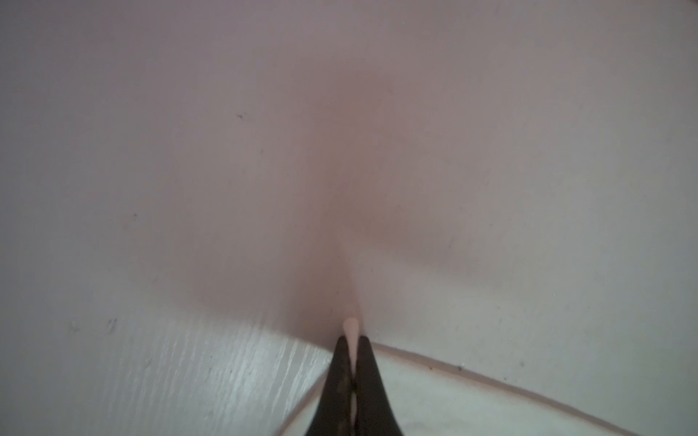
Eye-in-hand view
Query: What is the depth value of the spot at 529,190? Report lengths in mm.
Result: 95
Query: Does the spot at 375,217 sit beyond the 200 millimeters mark from the camera?
Result: nope
Query: Estimate the real-world distance between the spot at 529,190 and the spot at 68,79. Report lengths in mm.
Result: 166
Query: is the camera less than 45 millimeters away from the spot at 314,192
Result: nope
Query: Estimate the distance between the camera and the spot at 553,308. Report lengths in mm.
Result: 102
Query: How far is the spot at 68,79 from me, looking through this camera? Report lengths in mm.
Result: 80
Query: Could you estimate how far the spot at 408,270 is from the camera? Report lengths in mm.
Result: 96
Query: Is the gap between the camera and the spot at 412,236 smaller than 200 millimeters?
Result: yep
